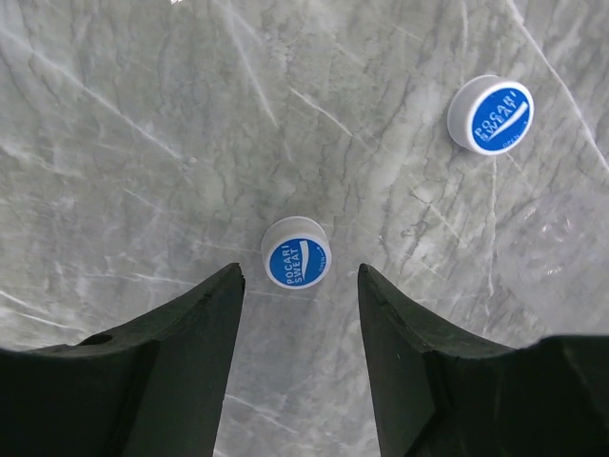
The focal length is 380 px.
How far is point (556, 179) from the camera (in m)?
0.182
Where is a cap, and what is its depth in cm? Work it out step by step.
Position in the image: (491, 109)
Endpoints: (451, 101), (529, 128)
Span in the image = sqrt((529 - 451)^2 + (128 - 101)^2) = 83 px
Physical span ≈ 3.3 cm
Depth = focal length * physical span / span in the image = 380 * 3.3 / 83 = 15.1 cm
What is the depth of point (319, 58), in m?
0.138
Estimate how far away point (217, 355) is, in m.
0.110
